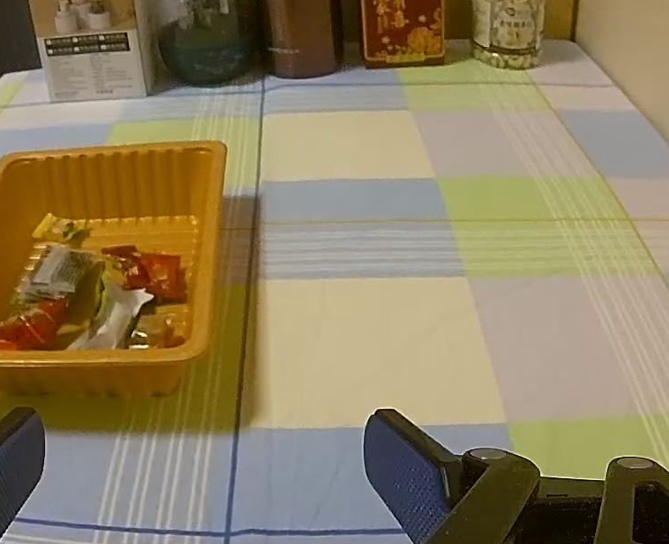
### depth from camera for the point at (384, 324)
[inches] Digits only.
19.4

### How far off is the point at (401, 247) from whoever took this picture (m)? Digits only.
0.564

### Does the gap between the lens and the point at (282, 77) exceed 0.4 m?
Yes.

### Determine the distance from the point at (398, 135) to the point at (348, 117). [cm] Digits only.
6.9

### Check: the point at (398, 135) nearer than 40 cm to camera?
No.

